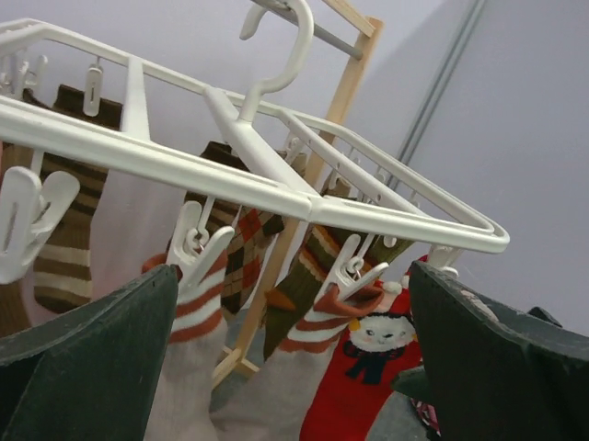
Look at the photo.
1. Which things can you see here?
There is a white hanger with clips, several patterned socks, a wooden frame and two dark gripper fingers.
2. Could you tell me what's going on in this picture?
A white clip hanger holding several colourful socks hangs in front of a pale wall, with the dark fingers of a gripper on either side.
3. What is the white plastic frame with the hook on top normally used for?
Hanging laundry to dry
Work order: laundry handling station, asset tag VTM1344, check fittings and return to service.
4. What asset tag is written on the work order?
The asset tag on the work order is VTM1344.
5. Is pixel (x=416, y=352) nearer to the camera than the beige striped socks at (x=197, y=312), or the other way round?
beige striped socks at (x=197, y=312)
